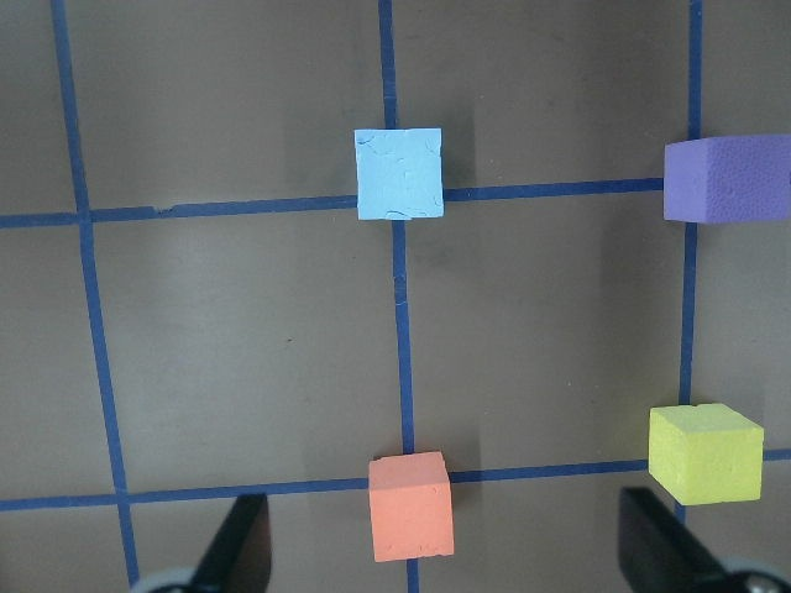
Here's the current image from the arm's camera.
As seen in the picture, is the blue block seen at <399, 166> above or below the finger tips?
In the picture, the blue block seen at <399, 166> is above the finger tips.
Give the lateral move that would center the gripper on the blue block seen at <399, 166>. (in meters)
Approximately 0.011 m left.
